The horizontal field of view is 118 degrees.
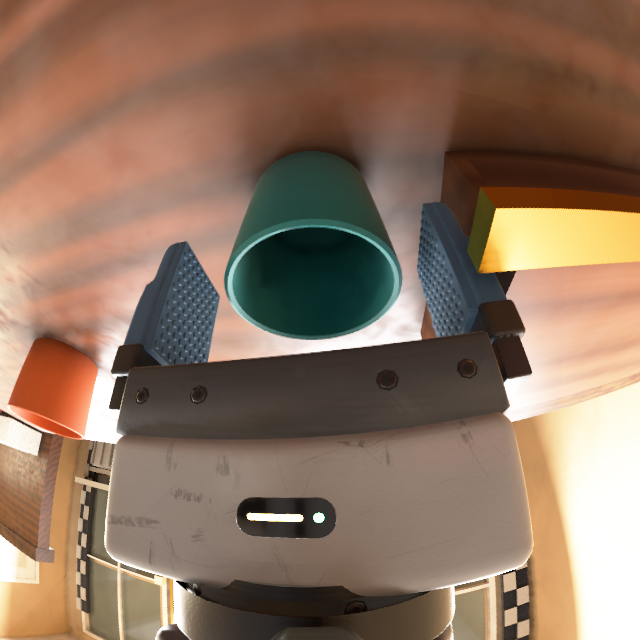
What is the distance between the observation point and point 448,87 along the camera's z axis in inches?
3.90

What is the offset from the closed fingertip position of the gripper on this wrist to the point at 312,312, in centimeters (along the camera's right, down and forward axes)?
(0.2, 2.5, 1.7)

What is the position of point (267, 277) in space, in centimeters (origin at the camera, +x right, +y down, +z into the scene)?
(-2.5, -2.0, 14.3)

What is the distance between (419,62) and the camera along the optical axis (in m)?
0.091

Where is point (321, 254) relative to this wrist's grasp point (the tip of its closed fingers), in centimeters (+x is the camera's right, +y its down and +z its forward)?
(0.6, -0.7, 3.6)

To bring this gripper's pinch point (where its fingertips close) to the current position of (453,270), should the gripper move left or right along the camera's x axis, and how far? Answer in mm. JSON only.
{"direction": "right", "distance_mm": 45}

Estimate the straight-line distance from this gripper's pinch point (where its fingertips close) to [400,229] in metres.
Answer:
0.067

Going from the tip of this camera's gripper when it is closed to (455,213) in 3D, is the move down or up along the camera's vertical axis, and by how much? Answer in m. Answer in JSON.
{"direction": "up", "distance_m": 0.022}

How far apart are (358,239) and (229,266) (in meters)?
0.075

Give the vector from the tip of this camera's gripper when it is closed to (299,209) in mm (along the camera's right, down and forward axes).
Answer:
(-1, -6, -37)

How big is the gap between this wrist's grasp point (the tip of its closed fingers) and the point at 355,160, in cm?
5.2

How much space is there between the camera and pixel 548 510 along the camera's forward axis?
4.752 ft

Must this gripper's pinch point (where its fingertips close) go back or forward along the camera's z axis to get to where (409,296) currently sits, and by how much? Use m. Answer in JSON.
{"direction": "forward", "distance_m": 0.087}

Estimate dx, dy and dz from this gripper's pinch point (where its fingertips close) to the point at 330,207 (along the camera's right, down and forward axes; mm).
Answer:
(9, -7, -35)

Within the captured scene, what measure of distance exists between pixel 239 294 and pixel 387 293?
59 mm

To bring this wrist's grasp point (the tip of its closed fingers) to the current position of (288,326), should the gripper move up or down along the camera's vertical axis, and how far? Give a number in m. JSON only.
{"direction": "down", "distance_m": 0.031}

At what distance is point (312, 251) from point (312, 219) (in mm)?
79

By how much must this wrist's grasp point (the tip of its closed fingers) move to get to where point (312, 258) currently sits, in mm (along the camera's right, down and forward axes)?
(1, -5, 35)

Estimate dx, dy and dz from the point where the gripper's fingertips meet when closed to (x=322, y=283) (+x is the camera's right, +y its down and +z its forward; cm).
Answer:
(0.7, 1.0, 2.5)

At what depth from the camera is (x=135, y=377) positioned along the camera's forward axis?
0.241 ft
